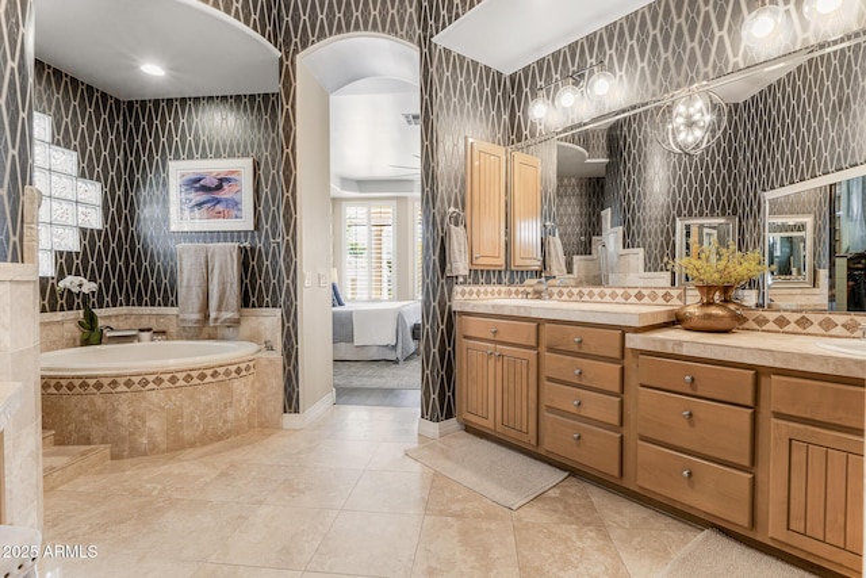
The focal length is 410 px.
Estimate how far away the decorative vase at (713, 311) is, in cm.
193.9
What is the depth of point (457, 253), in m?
2.840
